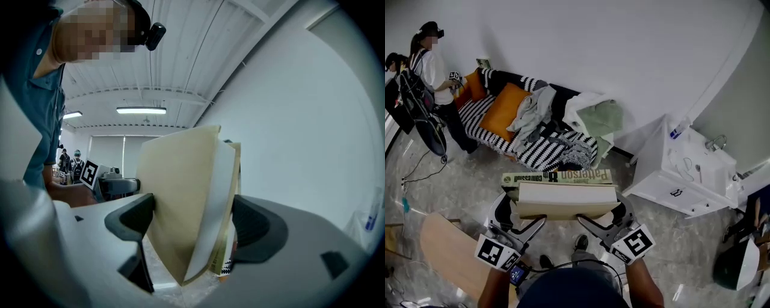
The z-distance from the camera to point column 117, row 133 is 9.9 ft.
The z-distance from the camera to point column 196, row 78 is 4.8 ft.
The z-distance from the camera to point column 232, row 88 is 4.4 ft.
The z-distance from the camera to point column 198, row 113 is 8.1 ft.
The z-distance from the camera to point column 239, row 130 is 4.2 ft.
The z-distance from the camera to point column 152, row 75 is 4.3 ft.
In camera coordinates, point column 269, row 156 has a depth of 2.7 ft.
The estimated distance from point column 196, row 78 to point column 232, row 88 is 2.3 ft.
